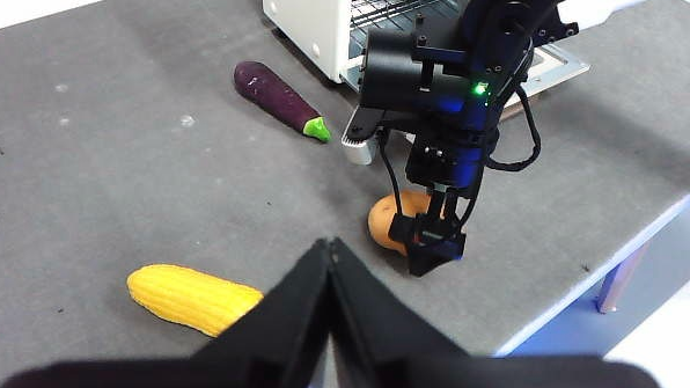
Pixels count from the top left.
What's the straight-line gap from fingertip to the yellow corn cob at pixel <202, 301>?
approx. 34.9 centimetres

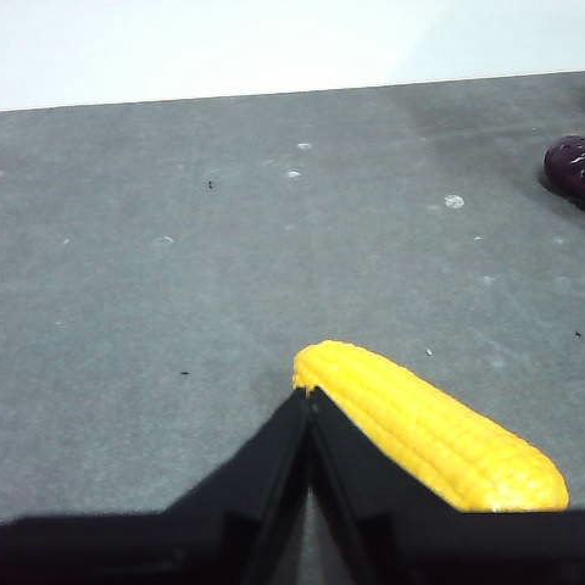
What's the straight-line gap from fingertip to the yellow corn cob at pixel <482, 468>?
approx. 9.3 centimetres

